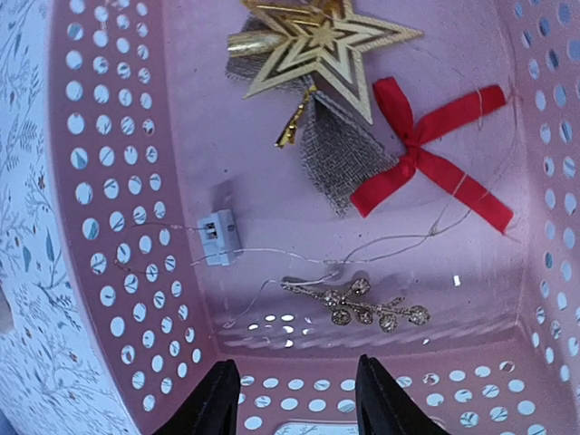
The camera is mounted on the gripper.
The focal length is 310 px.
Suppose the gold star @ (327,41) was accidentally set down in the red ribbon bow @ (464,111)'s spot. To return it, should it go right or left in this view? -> Left
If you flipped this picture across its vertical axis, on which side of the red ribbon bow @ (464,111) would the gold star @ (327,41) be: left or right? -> Right
